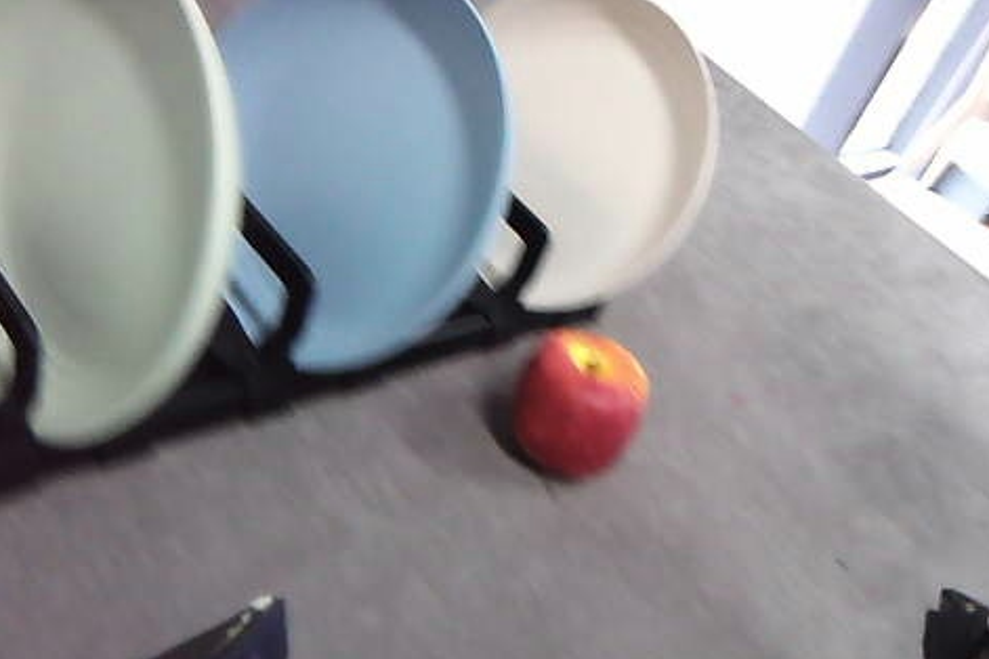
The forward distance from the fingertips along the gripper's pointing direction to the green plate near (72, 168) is 302 millimetres.
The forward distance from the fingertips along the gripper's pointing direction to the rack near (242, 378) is 317 millimetres.
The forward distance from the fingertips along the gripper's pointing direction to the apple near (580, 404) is 336 millimetres.
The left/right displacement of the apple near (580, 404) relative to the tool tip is 16 millimetres left.
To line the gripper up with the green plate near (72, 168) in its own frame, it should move 227 millimetres left and 35 millimetres up.
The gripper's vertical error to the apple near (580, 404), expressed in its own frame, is 81 millimetres down.
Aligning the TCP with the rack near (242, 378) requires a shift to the left.
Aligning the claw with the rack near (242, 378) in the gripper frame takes 174 millimetres left and 62 millimetres down.
